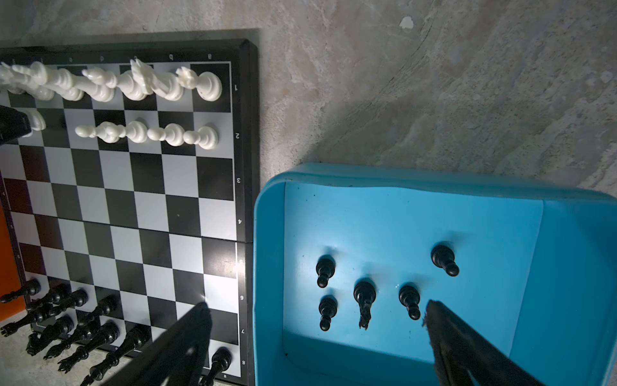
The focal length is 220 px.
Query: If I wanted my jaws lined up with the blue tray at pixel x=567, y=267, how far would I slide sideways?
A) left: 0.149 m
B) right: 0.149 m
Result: B
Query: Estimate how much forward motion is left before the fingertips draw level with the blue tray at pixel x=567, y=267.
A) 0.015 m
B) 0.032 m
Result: B
